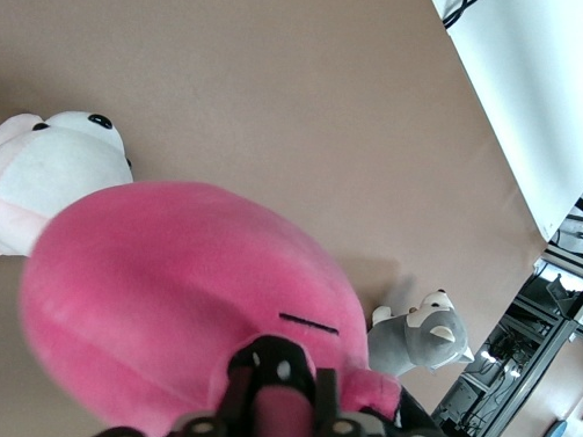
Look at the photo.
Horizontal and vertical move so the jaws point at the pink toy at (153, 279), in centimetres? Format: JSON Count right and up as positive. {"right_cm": -5.1, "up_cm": 4.6}
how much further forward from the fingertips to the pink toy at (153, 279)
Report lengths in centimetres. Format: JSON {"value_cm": 1.3}
